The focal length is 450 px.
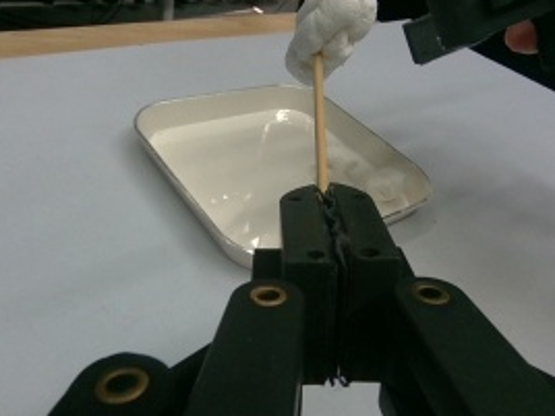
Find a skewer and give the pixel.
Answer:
[319,125]

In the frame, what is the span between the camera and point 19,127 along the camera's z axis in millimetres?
278

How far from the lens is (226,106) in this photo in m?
0.325

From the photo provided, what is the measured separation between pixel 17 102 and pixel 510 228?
337 mm

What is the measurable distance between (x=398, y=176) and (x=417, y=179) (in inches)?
0.54

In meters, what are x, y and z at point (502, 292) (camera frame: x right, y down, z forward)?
(0.125, 0.047, 0.248)

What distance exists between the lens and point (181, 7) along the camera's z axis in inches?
85.15

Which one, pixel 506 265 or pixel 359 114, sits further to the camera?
pixel 359 114

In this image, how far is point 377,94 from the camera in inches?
16.30

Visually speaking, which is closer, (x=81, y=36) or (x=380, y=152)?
(x=380, y=152)

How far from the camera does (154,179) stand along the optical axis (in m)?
0.266

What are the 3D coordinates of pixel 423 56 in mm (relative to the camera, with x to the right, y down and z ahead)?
(85, -88, 260)

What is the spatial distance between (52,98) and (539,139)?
40.6cm

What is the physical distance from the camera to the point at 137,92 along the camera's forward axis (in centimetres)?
33.6

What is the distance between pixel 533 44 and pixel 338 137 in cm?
13.5

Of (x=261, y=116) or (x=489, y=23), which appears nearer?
(x=489, y=23)

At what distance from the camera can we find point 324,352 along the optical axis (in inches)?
2.72

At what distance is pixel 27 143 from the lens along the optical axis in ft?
0.882
